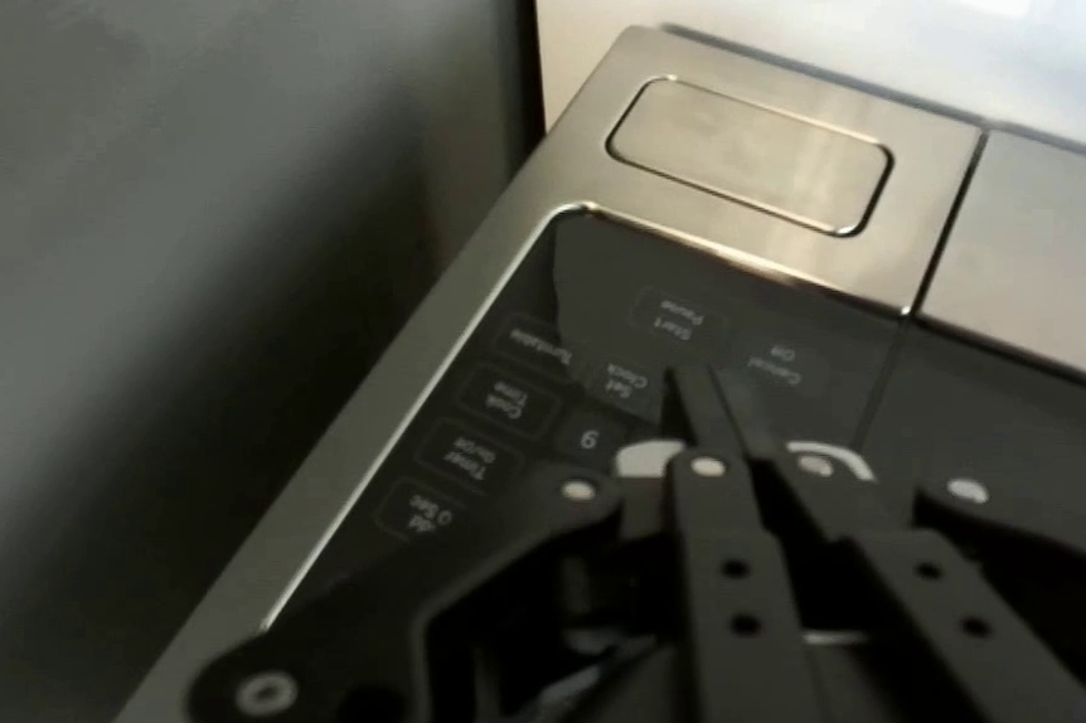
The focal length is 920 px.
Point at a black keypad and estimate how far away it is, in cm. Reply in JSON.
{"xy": [594, 290], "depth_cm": 20.7}
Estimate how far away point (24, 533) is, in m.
0.226
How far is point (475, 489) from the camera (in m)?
0.184
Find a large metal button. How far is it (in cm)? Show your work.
Pixel: (751, 154)
Edge pixels: (626, 113), (876, 196)
Apparent span = sqrt((876 - 626)^2 + (196 - 113)^2) = 263 px
Actual span ≈ 6.4 cm
Depth = focal length * actual span / apparent span = 920 * 6.4 / 263 = 22.4 cm
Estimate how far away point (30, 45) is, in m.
0.170
